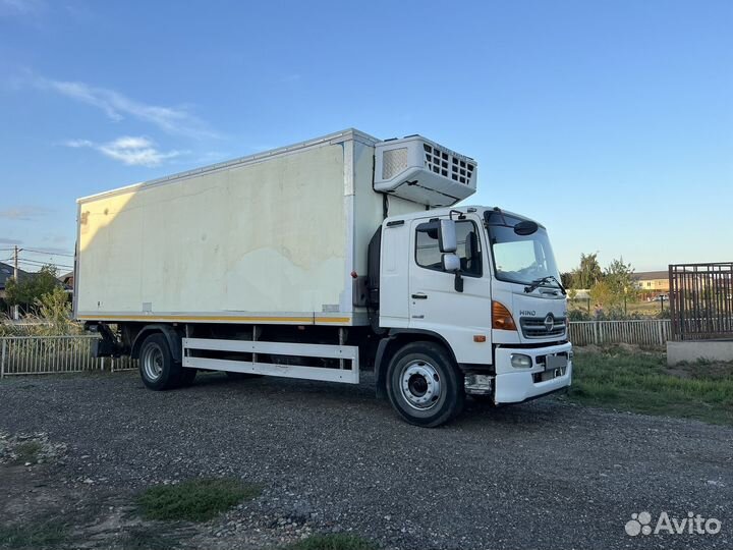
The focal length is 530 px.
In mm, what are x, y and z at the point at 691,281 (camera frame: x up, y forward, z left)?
(-160, 12828, -7872)

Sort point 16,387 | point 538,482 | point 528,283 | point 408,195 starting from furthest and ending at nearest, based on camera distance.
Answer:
point 16,387, point 408,195, point 528,283, point 538,482

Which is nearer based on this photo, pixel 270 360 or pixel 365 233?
pixel 365 233

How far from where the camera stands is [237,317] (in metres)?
8.70

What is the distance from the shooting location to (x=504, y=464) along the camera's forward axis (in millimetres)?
5223

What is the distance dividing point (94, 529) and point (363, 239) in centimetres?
469

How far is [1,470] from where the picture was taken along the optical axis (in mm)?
5504

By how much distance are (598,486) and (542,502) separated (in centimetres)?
71

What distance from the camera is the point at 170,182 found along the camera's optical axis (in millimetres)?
10000

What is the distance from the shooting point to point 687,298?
12.8m

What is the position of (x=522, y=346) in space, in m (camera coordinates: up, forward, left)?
(-0.87, 6.39, -1.88)

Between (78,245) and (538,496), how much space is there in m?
11.1

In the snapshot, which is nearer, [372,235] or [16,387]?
[372,235]

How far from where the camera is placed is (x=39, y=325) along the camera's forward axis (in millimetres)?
16547

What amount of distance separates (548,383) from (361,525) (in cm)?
357

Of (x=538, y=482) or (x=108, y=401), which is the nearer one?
(x=538, y=482)

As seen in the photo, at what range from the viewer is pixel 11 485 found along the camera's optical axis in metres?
5.01

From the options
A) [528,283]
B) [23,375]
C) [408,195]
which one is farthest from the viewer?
[23,375]

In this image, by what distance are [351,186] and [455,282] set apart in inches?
79.1

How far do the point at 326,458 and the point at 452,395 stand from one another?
71.2 inches

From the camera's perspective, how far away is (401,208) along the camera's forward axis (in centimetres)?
801

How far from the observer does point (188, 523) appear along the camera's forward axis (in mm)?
4020

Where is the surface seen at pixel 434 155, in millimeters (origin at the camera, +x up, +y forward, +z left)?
(1729, 7660, -978)
